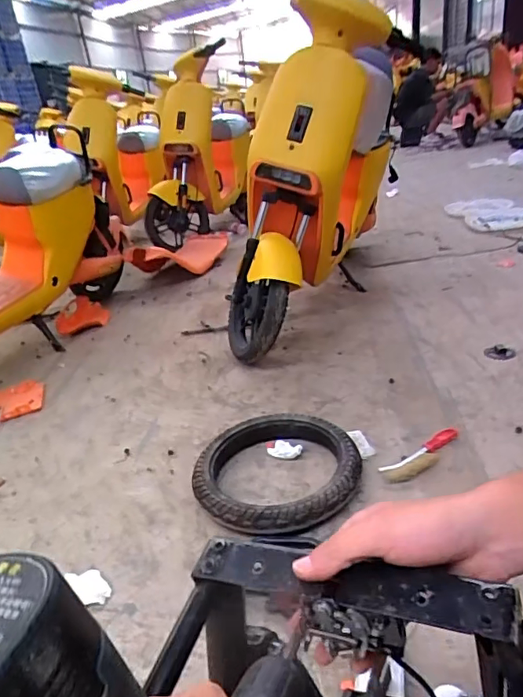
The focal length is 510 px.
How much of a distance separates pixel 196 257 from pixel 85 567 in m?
1.868

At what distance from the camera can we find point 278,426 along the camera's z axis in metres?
1.247

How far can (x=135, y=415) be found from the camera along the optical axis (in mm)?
1440

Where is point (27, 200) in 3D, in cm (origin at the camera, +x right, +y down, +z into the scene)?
(-83.6, -52.8, 183.4)

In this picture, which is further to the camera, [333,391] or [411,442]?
[333,391]

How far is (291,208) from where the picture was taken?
1.582 meters

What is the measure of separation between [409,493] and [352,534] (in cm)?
80.6

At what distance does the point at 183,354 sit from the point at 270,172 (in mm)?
666

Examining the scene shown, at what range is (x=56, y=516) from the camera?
1.131 metres

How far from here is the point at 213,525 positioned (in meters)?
1.008

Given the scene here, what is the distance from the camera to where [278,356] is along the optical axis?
169.4 cm

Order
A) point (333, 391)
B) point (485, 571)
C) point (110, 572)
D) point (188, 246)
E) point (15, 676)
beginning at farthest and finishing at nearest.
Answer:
point (188, 246) → point (333, 391) → point (110, 572) → point (485, 571) → point (15, 676)

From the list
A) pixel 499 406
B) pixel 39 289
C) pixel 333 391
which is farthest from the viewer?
pixel 39 289

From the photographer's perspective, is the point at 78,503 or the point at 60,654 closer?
the point at 60,654

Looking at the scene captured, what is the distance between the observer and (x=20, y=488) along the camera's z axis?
1.235m

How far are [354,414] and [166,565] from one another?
0.607m

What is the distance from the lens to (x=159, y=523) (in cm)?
107.4

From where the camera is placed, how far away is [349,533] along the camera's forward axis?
1.060ft

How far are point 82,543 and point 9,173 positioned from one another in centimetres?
129.0

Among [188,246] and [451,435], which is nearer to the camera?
[451,435]

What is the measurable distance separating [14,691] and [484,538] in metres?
0.275

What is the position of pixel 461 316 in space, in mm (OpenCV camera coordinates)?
(696, -111, 1792)

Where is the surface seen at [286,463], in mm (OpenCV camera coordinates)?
(57, 266, 1190)
